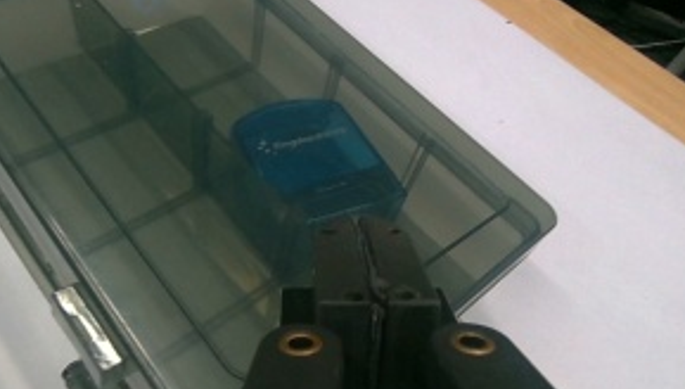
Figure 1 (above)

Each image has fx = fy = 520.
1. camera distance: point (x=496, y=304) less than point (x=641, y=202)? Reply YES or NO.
YES
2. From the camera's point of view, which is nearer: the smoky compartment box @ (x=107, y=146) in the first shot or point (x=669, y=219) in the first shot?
The smoky compartment box @ (x=107, y=146) in the first shot is in front.
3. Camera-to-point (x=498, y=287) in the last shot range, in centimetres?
Roughly 20.4cm from the viewpoint.
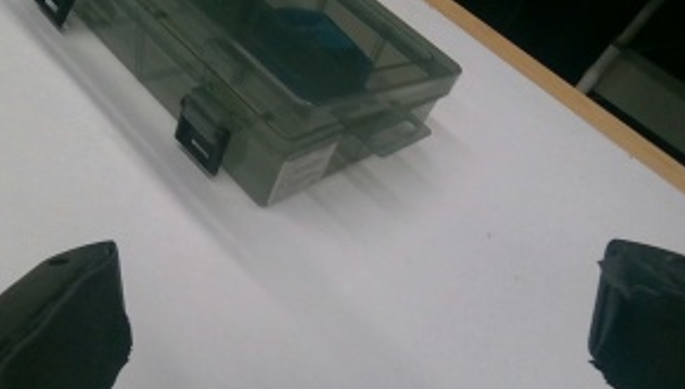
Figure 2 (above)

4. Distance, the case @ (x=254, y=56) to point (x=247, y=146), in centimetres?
Just about 3.6cm.
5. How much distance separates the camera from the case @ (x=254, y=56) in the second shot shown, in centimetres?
Looks like 20.0cm.
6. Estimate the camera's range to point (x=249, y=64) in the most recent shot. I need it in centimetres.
It's 19.7cm away.
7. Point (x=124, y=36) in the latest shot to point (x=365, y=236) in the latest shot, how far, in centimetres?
Approximately 15.0cm.
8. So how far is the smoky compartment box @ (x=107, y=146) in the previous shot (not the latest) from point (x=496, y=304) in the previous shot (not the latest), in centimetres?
Approximately 16.5cm.
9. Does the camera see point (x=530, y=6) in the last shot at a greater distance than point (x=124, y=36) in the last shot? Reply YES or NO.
YES
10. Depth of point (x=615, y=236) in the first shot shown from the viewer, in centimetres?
23.5cm, roughly.
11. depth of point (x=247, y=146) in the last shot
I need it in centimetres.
The depth is 21.3cm.
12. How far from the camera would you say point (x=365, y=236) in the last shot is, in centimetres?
Roughly 24.0cm.
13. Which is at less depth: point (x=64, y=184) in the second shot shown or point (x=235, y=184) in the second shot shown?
Point (x=64, y=184) in the second shot shown is closer to the camera.
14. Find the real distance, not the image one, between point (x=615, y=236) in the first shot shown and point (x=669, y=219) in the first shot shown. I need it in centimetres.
Around 3.6cm.
